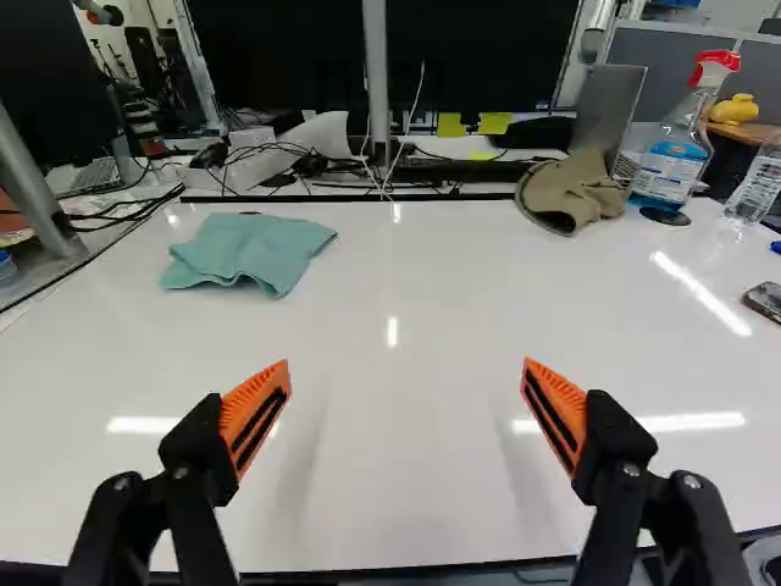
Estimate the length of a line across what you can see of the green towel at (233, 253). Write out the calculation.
Real size ≈ 19.1 cm
Opposite edges: (170, 248), (309, 259)
Apparent size = √((309 - 170)² + (259 - 248)²) = 139 px
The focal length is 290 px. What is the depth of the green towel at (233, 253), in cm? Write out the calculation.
Depth = focal length · real size / apparent size = 290 · 19.1 / 139 = 39.8 cm
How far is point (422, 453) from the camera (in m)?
0.228
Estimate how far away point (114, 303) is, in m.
0.358
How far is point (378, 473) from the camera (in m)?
0.217
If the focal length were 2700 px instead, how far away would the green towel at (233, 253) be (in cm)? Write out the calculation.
Depth = focal length · real size / apparent size = 2700 · 19.1 / 139 = 371.0 cm
